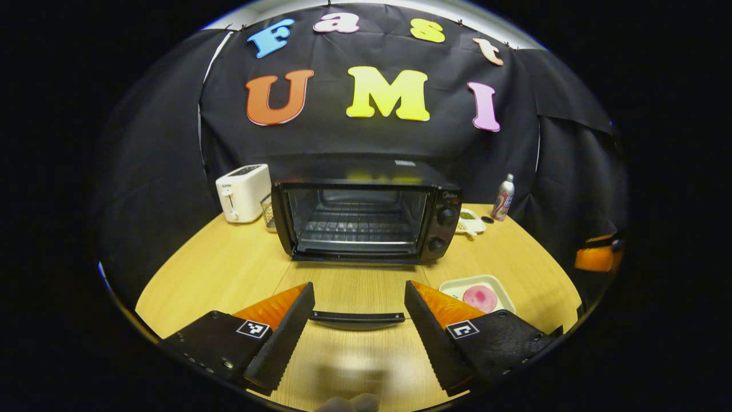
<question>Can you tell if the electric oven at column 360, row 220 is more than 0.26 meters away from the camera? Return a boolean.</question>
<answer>true</answer>
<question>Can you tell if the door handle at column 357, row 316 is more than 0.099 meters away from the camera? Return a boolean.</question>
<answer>true</answer>
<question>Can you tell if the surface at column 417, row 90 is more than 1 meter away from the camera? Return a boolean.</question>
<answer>false</answer>
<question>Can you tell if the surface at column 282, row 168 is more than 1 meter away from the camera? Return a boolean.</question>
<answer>false</answer>
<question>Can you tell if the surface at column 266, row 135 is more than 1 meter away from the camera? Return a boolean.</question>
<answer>false</answer>
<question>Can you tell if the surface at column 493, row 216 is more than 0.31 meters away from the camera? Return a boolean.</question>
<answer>true</answer>
